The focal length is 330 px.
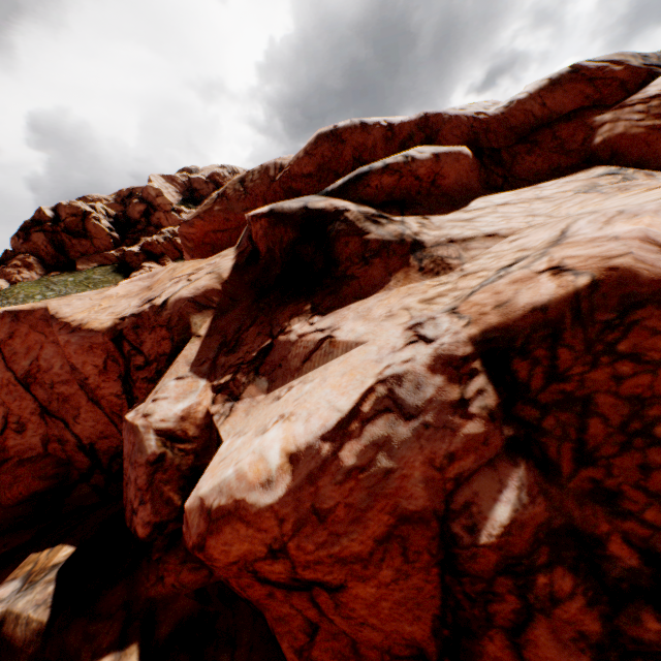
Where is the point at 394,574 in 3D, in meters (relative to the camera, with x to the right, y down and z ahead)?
(1.07, 4.11, 5.55)

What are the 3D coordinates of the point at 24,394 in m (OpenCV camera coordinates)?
(-16.08, 3.34, 17.36)

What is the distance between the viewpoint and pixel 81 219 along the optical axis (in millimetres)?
58844

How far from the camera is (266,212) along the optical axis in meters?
14.8

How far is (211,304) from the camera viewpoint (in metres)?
14.5

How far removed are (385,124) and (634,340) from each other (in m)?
17.1

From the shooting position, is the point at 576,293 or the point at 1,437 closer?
the point at 576,293

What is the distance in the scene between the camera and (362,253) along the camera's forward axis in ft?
40.4

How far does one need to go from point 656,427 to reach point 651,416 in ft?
0.48

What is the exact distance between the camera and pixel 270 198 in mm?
20938

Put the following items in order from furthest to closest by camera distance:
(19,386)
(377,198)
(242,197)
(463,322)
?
(242,197) → (19,386) → (377,198) → (463,322)

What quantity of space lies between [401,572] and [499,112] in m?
20.7

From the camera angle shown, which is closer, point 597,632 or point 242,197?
point 597,632

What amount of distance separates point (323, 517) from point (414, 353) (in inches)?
143

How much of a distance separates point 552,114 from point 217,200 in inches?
786

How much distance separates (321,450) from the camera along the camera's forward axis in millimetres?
5945

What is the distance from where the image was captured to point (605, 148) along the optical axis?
46.1 feet

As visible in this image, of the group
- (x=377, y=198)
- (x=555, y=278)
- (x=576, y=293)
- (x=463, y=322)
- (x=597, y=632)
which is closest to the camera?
(x=597, y=632)

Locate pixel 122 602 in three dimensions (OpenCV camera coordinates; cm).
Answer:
(-561, 734, 891)

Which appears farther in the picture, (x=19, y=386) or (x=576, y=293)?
(x=19, y=386)

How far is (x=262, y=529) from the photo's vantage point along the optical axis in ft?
18.9

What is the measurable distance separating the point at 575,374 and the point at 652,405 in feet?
3.20

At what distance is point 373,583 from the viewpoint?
18.8ft
